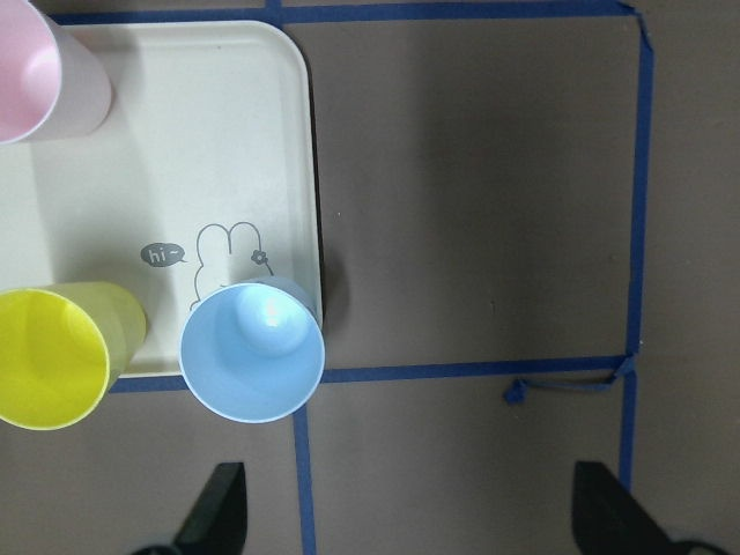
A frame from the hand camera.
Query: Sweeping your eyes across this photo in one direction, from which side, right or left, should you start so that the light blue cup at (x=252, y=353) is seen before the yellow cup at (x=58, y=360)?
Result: right
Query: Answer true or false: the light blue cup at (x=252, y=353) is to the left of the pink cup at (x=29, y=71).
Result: false
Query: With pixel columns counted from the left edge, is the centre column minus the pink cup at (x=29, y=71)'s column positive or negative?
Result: positive
